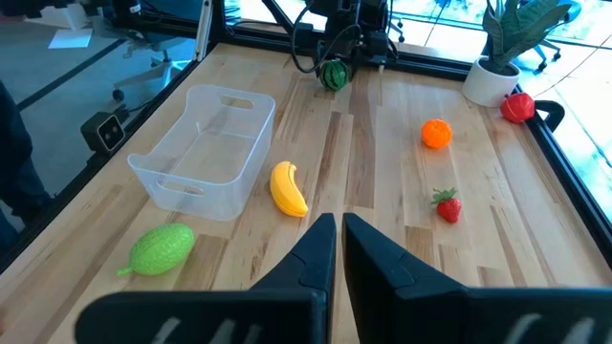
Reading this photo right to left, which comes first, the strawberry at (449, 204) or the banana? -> the strawberry
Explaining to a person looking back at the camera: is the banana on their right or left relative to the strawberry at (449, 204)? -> right
